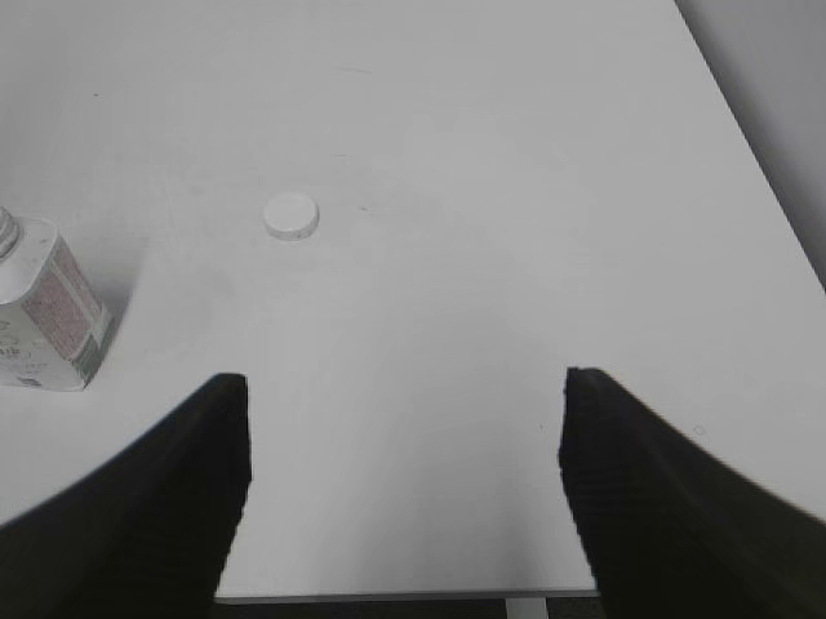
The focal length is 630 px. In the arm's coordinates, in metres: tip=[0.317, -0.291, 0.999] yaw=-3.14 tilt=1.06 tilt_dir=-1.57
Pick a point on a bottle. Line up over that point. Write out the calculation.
Bottle: at (56, 323)
Going straight down, the gripper lands: below the picture
Gap right in the picture ≈ -0.186 m
Gap up in the picture ≈ 0.140 m
Picture right, in the arm's axes = (cos(yaw), sin(yaw)) = (cos(-3.14), sin(-3.14)) = (-1.000, -0.002)
Picture up, in the arm's axes = (-sin(yaw), cos(yaw)) = (0.002, -1.000)
Move = gap right × picture right + gap up × picture up = -0.186 × (-1.000, -0.002) + 0.140 × (0.002, -1.000) = (0.186, -0.140) m
New position = tip + move = (0.317, -0.291) + (0.186, -0.140) = (0.503, -0.431) m
Length of the move = √(0.186² + (-0.140)²) = 0.233 m
Already lined up (within 0.02 m)? 0.233 ≥ 0.02, so no
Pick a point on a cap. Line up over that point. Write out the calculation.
Cap: at (291, 213)
Going straight down, the gripper lands: below the picture
Gap right in the picture ≈ -0.080 m
Gap up in the picture ≈ 0.270 m
Picture right, in the arm's axes = (cos(yaw), sin(yaw)) = (cos(-3.14), sin(-3.14)) = (-1.000, -0.002)
Picture up, in the arm's axes = (-sin(yaw), cos(yaw)) = (0.002, -1.000)
Move = gap right × picture right + gap up × picture up = -0.080 × (-1.000, -0.002) + 0.270 × (0.002, -1.000) = (0.081, -0.270) m
New position = tip + move = (0.317, -0.291) + (0.081, -0.270) = (0.398, -0.561) m
Length of the move = √(0.081² + (-0.270)²) = 0.282 m
Already lined up (within 0.02 m)? 0.282 ≥ 0.02, so no
